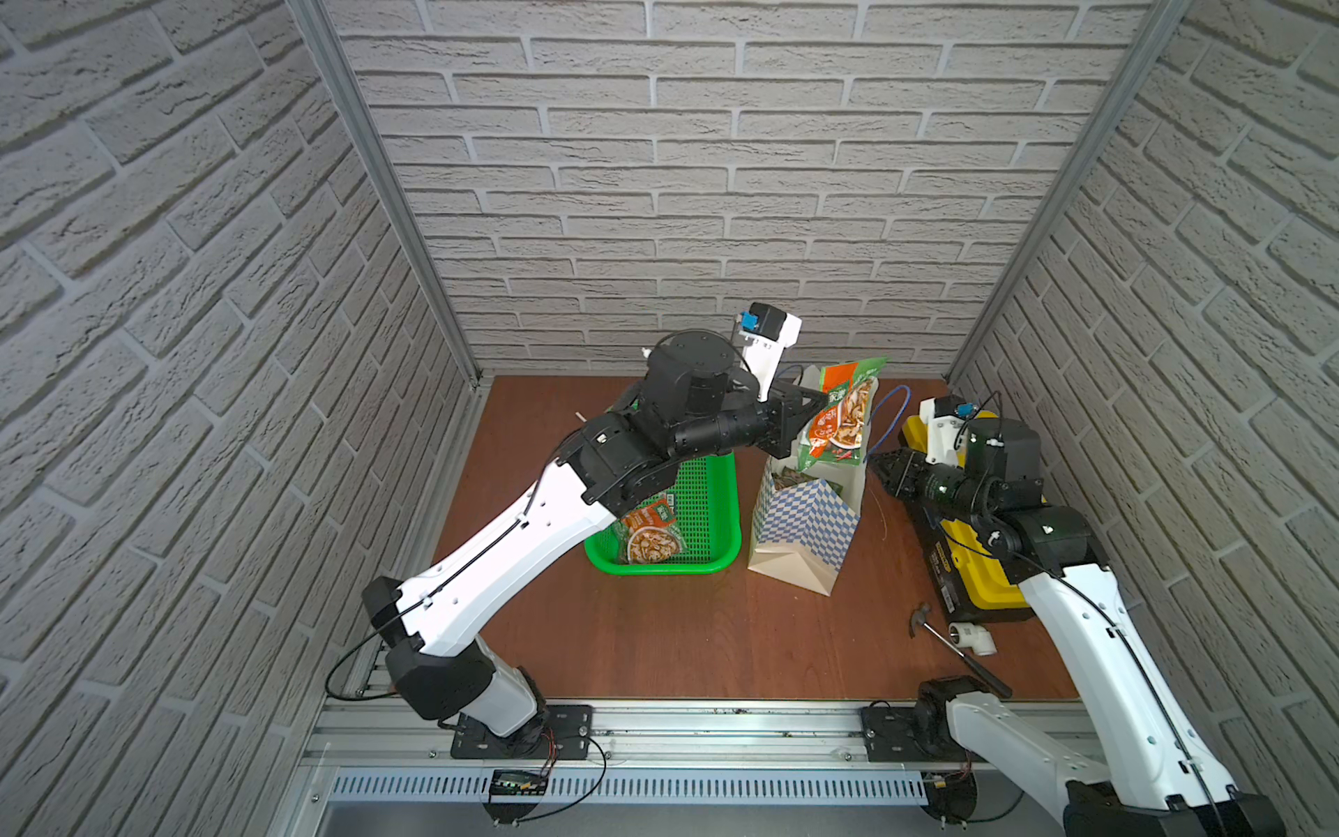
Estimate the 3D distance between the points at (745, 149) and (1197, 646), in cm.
97.6
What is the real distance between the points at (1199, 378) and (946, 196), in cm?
48.5
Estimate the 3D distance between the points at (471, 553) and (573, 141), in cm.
72.9
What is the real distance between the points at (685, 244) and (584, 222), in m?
0.198
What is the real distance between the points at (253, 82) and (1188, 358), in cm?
125.8
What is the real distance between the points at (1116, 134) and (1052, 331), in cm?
31.8
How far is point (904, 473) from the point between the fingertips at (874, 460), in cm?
11.2
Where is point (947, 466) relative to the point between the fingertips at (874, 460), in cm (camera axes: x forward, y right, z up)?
-10.9, 5.0, -0.1
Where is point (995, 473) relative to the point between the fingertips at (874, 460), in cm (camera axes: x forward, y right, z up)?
-20.4, 5.2, 0.0
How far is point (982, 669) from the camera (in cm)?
81.6
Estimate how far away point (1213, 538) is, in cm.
64.6
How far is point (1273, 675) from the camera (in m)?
0.583
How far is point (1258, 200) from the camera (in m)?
0.595
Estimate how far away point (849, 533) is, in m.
0.724
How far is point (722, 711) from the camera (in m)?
0.785
